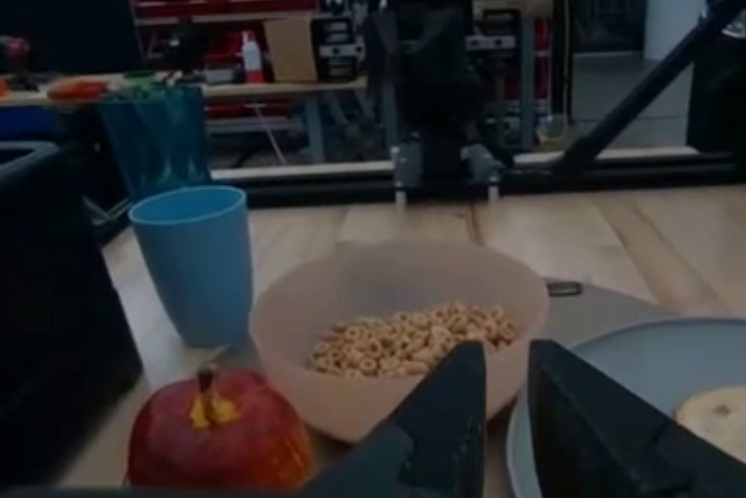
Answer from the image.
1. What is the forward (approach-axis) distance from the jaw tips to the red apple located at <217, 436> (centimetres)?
11.2 cm
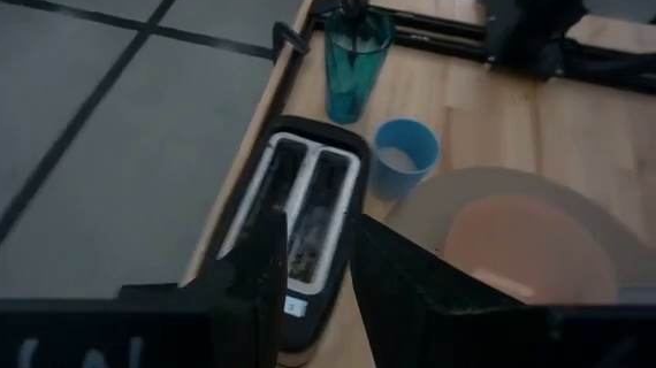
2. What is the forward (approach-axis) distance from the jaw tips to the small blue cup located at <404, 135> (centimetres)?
36.7 cm
